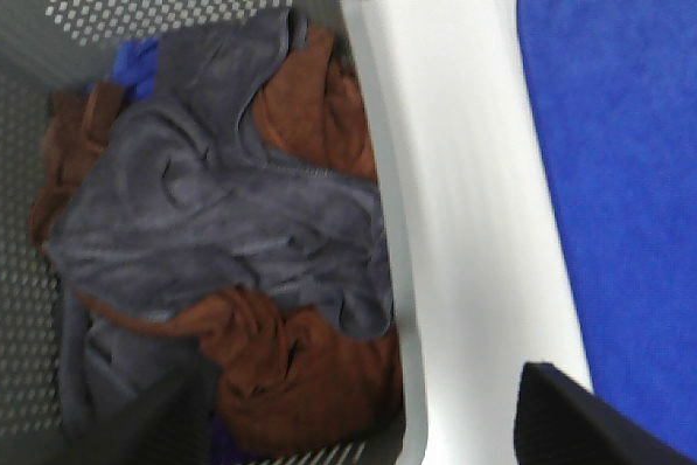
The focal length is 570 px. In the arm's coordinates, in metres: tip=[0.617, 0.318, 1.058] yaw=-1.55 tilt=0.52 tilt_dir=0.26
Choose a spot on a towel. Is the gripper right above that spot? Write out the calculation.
Towel: at (632, 177)
Where the gripper would land: (394, 369)
Offset right in the image ≈ 0.172 m
Offset up in the image ≈ 0.138 m
Image right, in the arm's axes = (cos(yaw), sin(yaw)) = (cos(-1.55), sin(-1.55)) = (0.021, -1.000)
Image up, in the arm's axes = (-sin(yaw), cos(yaw)) = (1.000, 0.021)
Move = offset right · image right + offset up · image up = 0.172 · (0.021, -1.000) + 0.138 · (1.000, 0.021) = (0.142, -0.169) m
New position = tip + move = (0.617, 0.318) + (0.142, -0.169) = (0.759, 0.149) m
Length of the move = √(0.142² + (-0.169)²) = 0.221 m
Lined up (within 0.02 m)? 0.221 ≥ 0.02, so no
